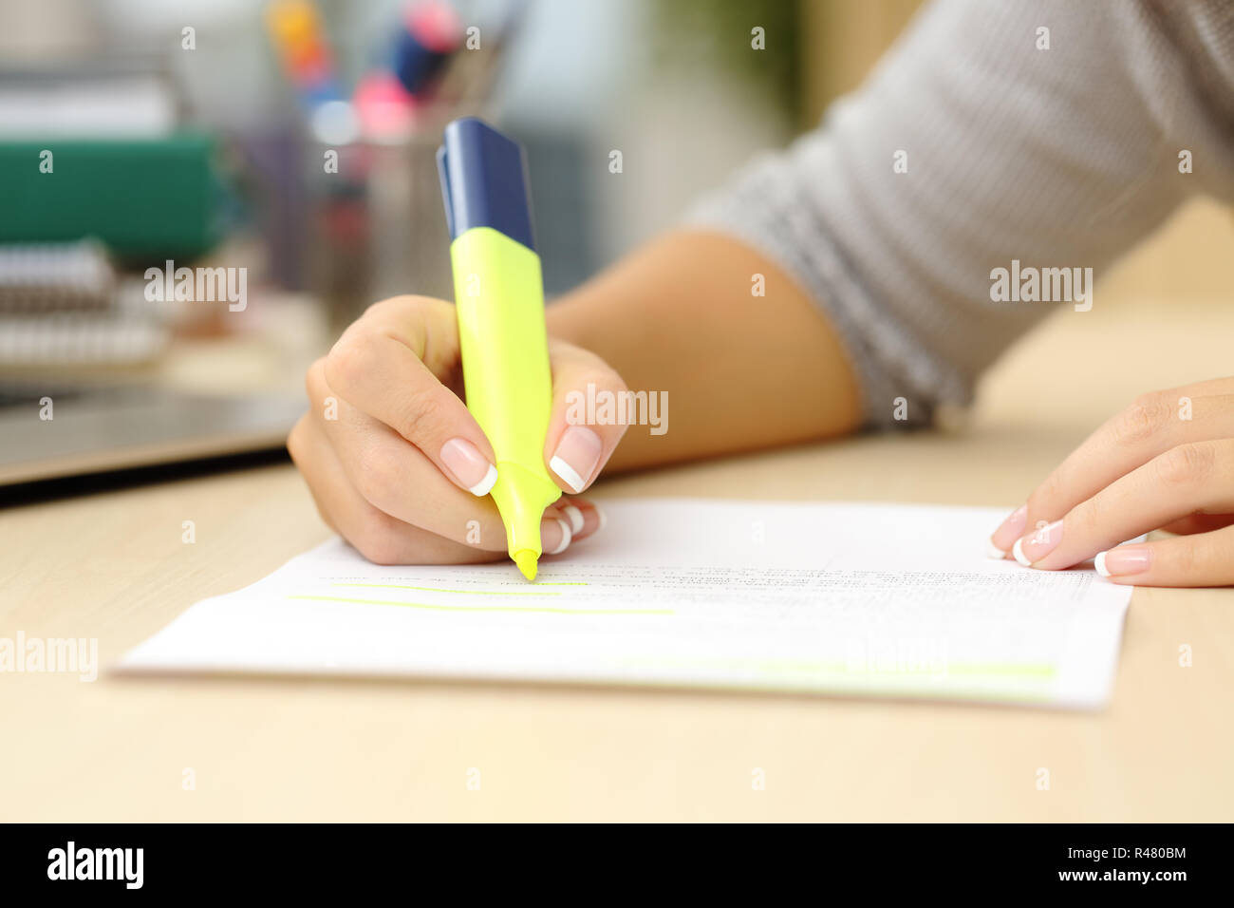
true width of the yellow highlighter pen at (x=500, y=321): 2.3 cm.
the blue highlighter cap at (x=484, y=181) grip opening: 2.7 cm.
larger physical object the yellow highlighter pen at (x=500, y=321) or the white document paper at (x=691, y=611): The white document paper.
